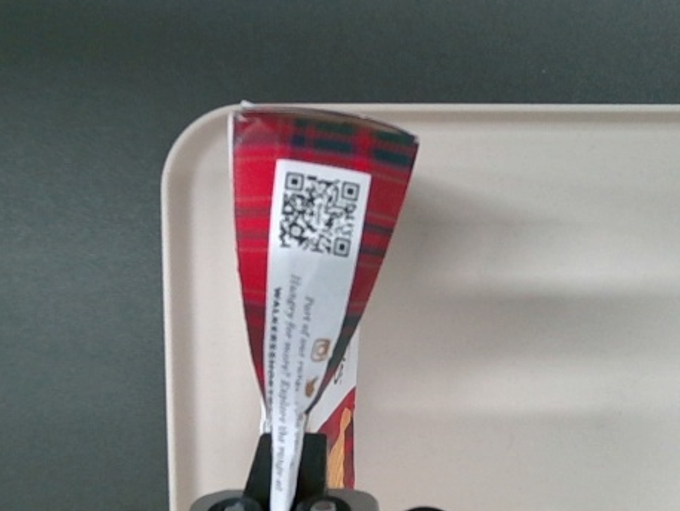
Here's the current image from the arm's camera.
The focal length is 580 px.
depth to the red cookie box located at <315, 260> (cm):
11.3
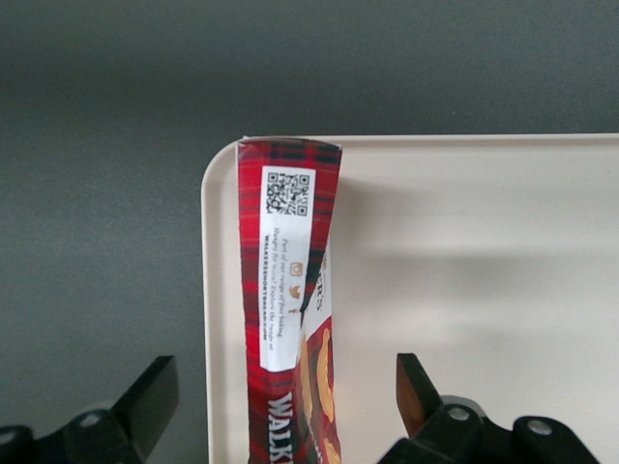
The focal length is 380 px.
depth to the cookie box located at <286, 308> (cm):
11.3
